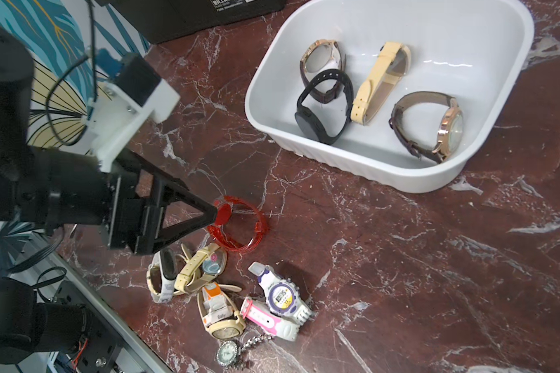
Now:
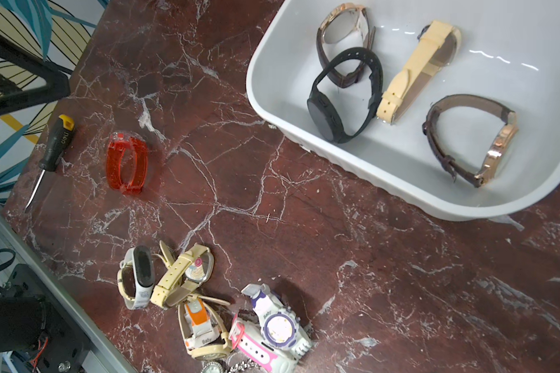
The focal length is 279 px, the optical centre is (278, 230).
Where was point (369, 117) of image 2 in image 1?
[347, 122]
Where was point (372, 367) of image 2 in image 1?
[365, 327]
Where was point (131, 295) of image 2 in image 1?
[158, 290]
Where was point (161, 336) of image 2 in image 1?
[184, 326]
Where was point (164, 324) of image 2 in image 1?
[186, 316]
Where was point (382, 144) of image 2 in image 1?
[360, 142]
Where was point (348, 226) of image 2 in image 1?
[338, 211]
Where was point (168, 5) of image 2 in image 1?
[186, 61]
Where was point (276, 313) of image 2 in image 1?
[278, 283]
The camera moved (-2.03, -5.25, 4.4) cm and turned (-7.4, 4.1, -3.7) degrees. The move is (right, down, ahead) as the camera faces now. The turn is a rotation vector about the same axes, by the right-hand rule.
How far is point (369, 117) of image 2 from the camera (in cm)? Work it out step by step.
Same point in image 1: (347, 122)
Lens distortion: small, but non-square pixels can throw off triangulation
Estimated depth ≈ 25.9 cm
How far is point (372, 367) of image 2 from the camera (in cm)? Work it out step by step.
Same point in image 1: (365, 327)
Lens distortion: small, but non-square pixels can throw off triangulation
Estimated depth ≈ 23.4 cm
